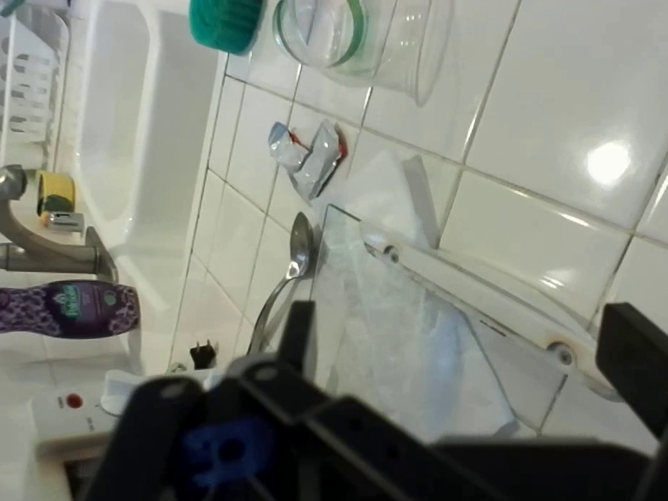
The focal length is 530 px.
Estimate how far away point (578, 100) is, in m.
0.269
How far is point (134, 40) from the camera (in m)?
1.163
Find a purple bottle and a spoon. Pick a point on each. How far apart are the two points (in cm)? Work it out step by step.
Purple bottle: pixel (85, 308), depth ≈ 79.5 cm
Spoon: pixel (303, 233), depth ≈ 43.8 cm
Difference across the image ≈ 37.8 cm
Depth difference = 79.5 − 43.8 = 35.7 cm
Distance = √(difference across the image² + depth difference²) = √(37.8² + 35.7²) = 52.0 cm
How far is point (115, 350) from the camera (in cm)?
86.4
